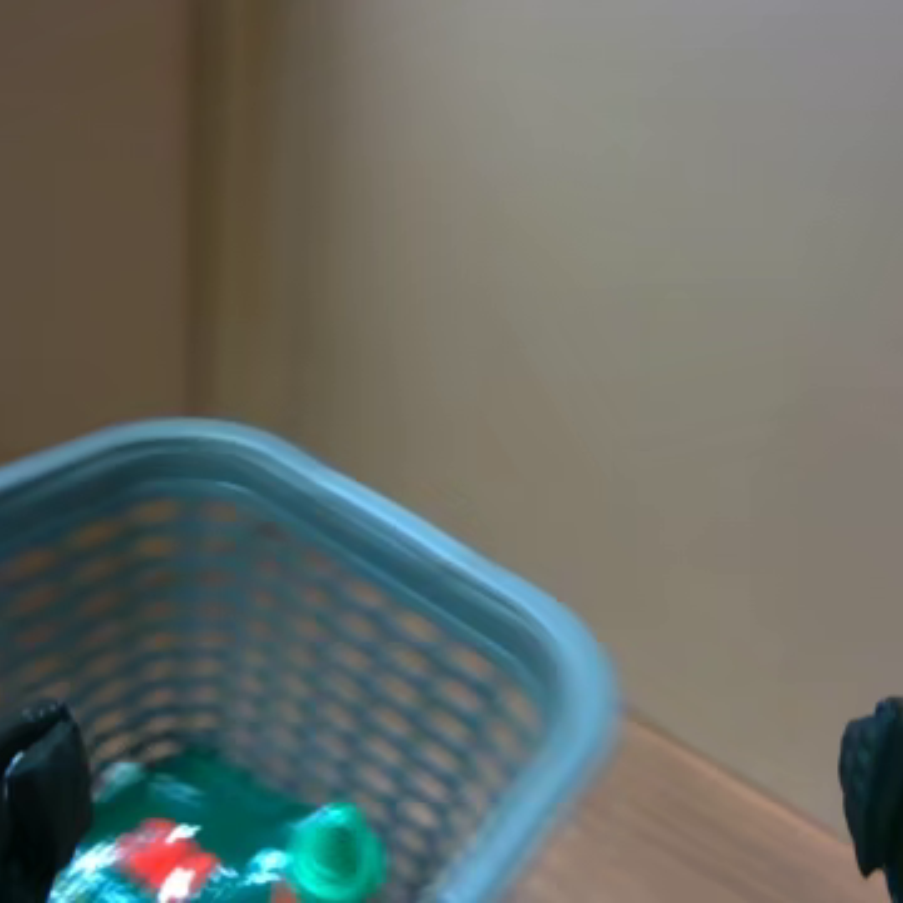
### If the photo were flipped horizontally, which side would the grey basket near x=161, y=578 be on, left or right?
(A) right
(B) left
A

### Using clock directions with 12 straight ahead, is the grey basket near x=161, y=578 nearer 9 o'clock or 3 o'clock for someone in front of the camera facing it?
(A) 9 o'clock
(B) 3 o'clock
B

